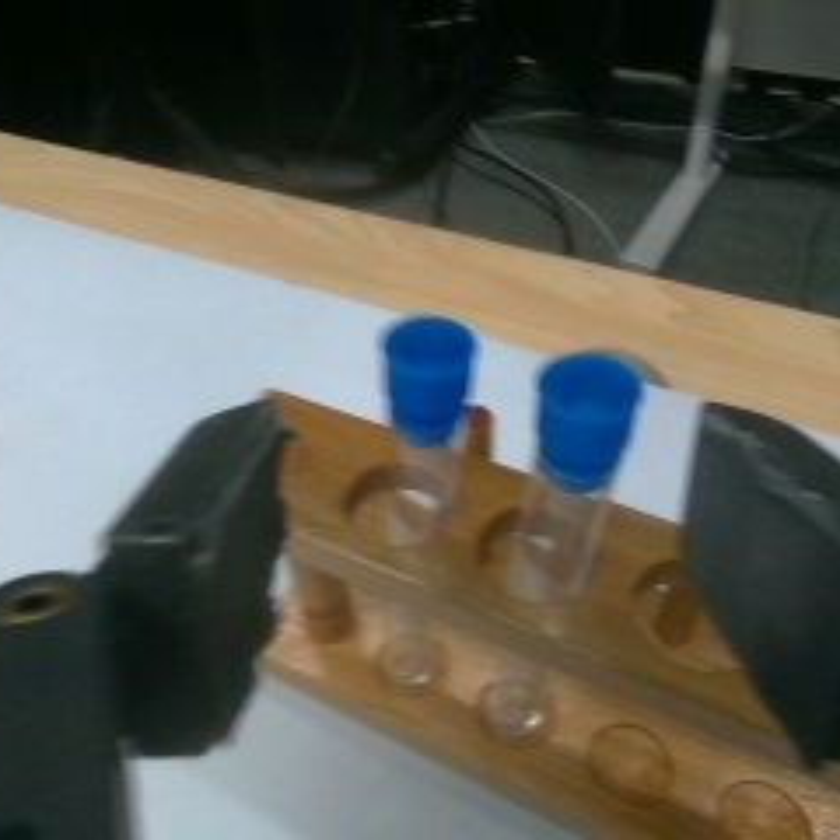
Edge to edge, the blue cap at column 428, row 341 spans 1.3cm.
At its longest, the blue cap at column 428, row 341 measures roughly 2.2cm.
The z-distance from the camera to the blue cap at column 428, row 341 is 12.9cm.
